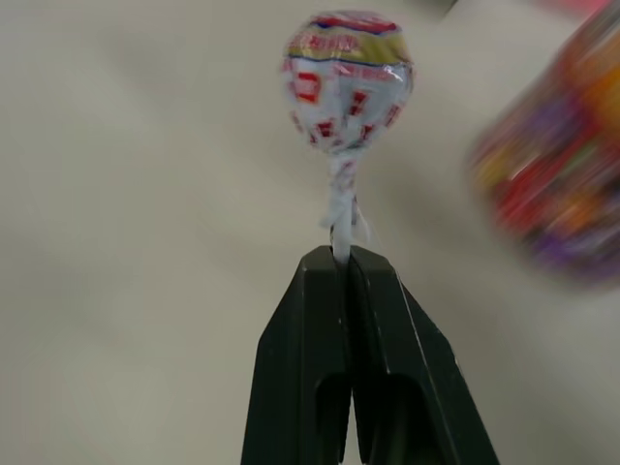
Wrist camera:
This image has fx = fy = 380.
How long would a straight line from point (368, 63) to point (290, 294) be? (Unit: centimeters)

6 cm

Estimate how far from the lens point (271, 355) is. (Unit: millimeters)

62 mm

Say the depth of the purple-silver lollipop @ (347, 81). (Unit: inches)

4 in

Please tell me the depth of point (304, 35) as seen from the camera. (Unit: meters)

0.10 m

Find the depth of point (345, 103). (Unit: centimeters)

9 cm

